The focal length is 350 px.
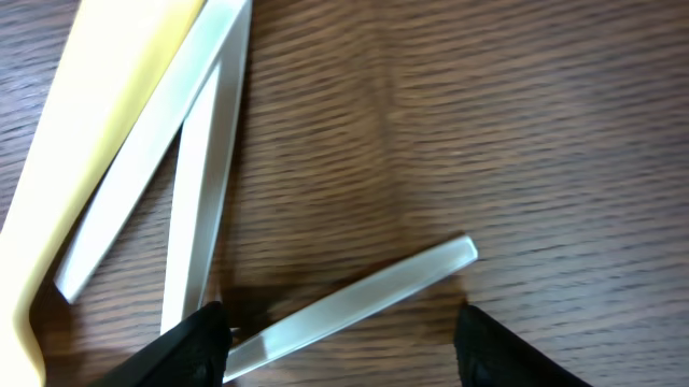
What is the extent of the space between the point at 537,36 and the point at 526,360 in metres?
0.068

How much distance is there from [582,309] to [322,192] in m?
0.078

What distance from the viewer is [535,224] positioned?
0.089 metres

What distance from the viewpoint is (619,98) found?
80 millimetres

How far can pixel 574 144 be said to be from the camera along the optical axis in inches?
3.29

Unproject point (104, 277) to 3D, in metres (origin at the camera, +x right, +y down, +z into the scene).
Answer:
(-0.066, 0.024, 0.096)

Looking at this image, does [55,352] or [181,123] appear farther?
[55,352]

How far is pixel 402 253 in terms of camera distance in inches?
3.62

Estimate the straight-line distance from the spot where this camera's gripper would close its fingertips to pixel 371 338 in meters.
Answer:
0.012

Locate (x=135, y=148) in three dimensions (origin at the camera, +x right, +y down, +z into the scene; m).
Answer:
(-0.049, -0.010, 0.082)

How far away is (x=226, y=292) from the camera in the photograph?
96mm

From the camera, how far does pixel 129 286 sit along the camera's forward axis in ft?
0.319

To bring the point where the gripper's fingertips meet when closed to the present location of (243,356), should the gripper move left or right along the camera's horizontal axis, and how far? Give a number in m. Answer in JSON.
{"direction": "left", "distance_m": 0.028}

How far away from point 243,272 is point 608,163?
0.097 meters

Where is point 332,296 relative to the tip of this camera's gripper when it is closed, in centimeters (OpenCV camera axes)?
(-0.2, -0.6, 0.0)

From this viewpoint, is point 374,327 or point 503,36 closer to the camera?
point 503,36

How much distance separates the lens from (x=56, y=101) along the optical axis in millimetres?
81

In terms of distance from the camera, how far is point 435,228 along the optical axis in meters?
0.090

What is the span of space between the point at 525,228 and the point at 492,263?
0.49 inches

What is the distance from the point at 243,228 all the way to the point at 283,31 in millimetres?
49

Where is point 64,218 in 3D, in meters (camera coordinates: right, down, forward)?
(-0.070, 0.007, 0.087)

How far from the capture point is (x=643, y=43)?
77 mm

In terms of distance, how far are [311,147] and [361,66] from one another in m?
0.022
